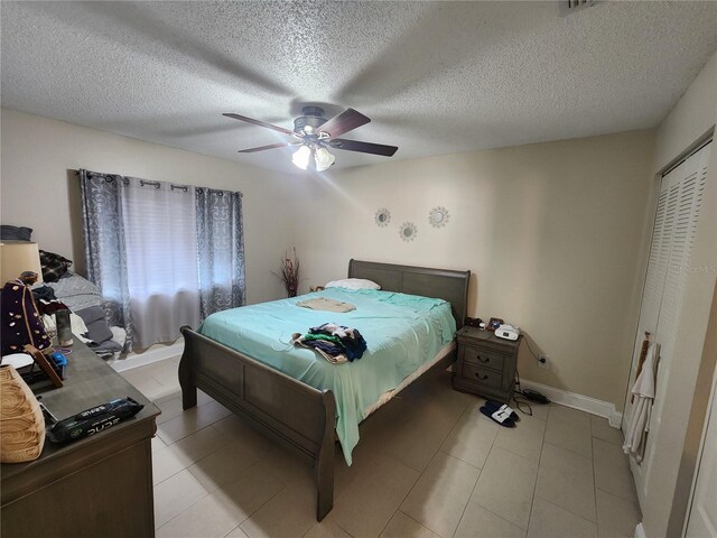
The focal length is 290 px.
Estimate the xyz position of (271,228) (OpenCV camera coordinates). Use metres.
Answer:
(-1.37, -0.65, 4.65)

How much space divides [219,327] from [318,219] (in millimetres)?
2599

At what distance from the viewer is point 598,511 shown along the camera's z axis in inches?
68.4

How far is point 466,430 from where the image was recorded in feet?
8.00

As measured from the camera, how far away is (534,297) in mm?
2953

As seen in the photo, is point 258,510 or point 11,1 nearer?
point 11,1

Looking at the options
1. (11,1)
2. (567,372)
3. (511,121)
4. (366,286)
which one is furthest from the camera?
(366,286)

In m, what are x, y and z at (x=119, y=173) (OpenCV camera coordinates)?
(-2.50, -1.00, 3.08)

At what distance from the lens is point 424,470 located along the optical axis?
2014mm

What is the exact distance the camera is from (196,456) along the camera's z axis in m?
2.07

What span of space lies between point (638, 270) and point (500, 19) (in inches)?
93.8

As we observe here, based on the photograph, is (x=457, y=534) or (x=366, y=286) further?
(x=366, y=286)

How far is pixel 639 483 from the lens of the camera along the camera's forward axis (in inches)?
71.7

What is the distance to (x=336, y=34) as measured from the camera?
1.41 m

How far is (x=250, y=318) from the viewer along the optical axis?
8.30 feet

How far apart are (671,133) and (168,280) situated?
4799mm

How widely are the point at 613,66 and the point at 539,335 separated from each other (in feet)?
7.43

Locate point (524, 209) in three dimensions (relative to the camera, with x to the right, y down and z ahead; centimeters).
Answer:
(167, -60, 296)

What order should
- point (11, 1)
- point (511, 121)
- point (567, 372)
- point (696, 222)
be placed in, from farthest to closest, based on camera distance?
point (567, 372), point (511, 121), point (696, 222), point (11, 1)

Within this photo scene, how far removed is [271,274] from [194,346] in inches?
92.0

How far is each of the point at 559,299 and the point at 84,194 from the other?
4.65 meters

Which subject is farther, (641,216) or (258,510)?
(641,216)

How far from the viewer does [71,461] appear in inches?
38.2
